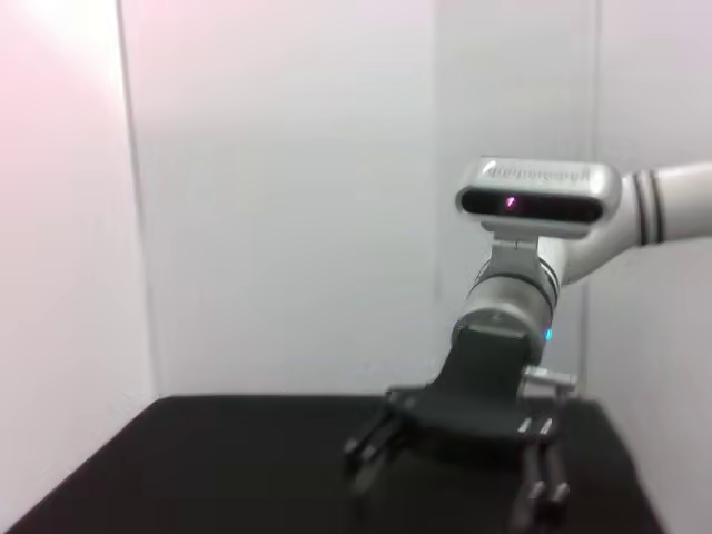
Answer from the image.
Which one is less deep in the scene, point (649, 275) or the point located at (221, 468)? Reply in plain English.
The point located at (221, 468) sits closer.
What depth would a depth sensor at the camera report for point (85, 39) in m? Reply in plain English.
Depth: 0.791 m.
What's the as-the-crow-flies distance from the point located at (221, 468) to point (85, 39) in m? Reply in plain English.
Somewhere around 0.514 m.
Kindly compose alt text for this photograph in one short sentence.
A robotic arm with a black gripper is positioned over a bare black surface against white panels.
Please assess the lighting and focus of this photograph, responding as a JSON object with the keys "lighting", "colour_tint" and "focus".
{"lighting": "bright, with an overexposed area at the upper left", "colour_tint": "pinkish towards the upper left", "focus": "soft, with the gripper fingers noticeably blurred"}
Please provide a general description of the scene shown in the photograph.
A white robotic arm with dark bands enters from the right, carrying a silver camera-like device and a black two-fingered gripper. The gripper hangs over a plain black surface that appears to hold no objects. Plain white panels enclose the area behind and to the sides.
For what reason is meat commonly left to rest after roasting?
Resting allows the juices to redistribute, so that less liquid is lost when the meat is carved.
